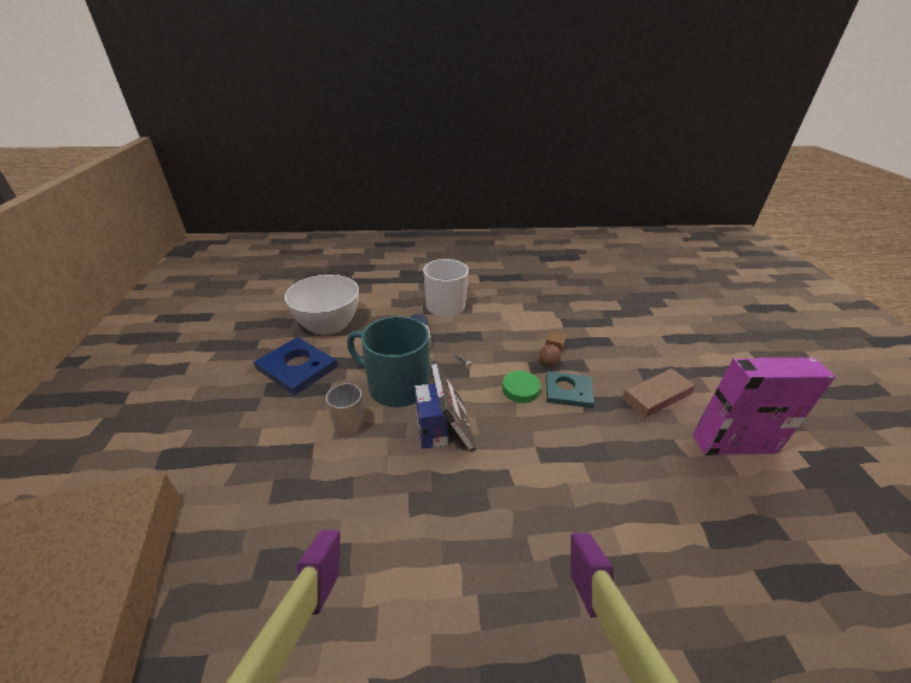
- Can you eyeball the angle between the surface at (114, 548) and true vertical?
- 90°
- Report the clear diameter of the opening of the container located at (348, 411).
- 4.0 cm
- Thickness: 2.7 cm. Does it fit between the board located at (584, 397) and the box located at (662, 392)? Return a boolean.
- true
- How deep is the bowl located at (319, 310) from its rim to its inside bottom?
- 6.1 cm
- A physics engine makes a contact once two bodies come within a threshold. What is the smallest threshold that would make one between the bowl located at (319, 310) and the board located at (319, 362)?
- 2.1 cm
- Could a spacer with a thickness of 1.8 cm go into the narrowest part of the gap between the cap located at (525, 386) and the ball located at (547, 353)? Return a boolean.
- true
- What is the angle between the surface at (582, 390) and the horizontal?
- 2°
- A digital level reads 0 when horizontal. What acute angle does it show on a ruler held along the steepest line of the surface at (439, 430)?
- 90°
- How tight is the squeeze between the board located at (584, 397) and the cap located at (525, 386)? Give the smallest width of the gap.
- 1.0 cm
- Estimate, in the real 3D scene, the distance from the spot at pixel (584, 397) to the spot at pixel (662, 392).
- 11.1 cm
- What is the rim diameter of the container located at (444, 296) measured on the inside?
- 7.5 cm
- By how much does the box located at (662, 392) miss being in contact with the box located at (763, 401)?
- 5.1 cm
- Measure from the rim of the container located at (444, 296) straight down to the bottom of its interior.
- 7.3 cm
